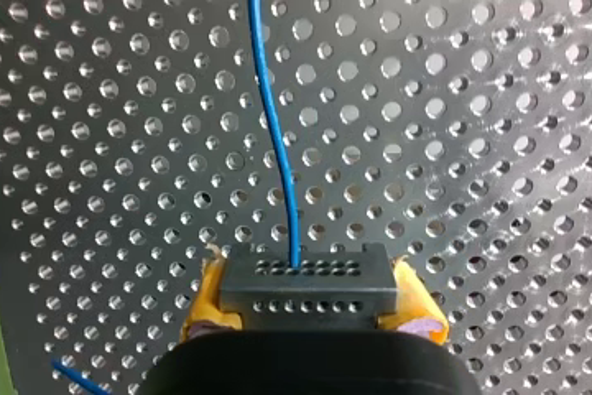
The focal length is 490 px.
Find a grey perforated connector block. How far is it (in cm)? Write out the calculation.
Position in the image: (333, 293)
Endpoints: (221, 287), (395, 287)
Size in the image = 395 − 221 = 174 px
Real size ≈ 4.0 cm
Depth = focal length × real size / size in the image = 490 × 4.0 / 174 = 11.3 cm
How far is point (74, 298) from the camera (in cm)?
29.2
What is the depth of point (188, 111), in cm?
24.8
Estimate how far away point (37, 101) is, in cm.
25.8
